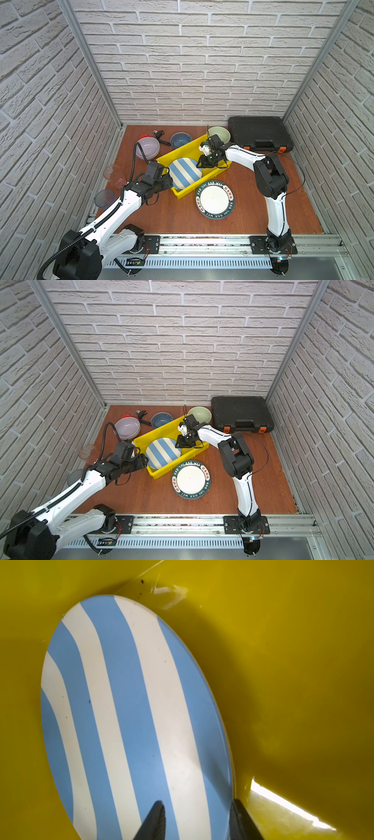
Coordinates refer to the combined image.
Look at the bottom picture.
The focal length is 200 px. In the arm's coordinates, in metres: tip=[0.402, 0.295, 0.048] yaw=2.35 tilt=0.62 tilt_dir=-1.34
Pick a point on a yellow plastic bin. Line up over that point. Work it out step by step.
Yellow plastic bin: at (357, 678)
Spot straight below the gripper: (211, 791)
Gap right in the picture ≈ 0.059 m
Gap up in the picture ≈ 0.060 m
Picture right, in the arm's axes = (cos(yaw), sin(yaw)) = (cos(2.35), sin(2.35)) = (-0.703, 0.711)
Picture up, in the arm's axes = (-sin(yaw), cos(yaw)) = (-0.711, -0.703)
Move = gap right × picture right + gap up × picture up = 0.059 × (-0.703, 0.711) + 0.060 × (-0.711, -0.703) = (-0.084, 0.000) m
Goal = tip + move = (0.402, 0.295) + (-0.084, 0.000) = (0.318, 0.295) m
Length of the move = √((-0.084)² + 0.000²) = 0.084 m
Lined up before moving (within 0.02 m)? 0.084 ≥ 0.02, so no
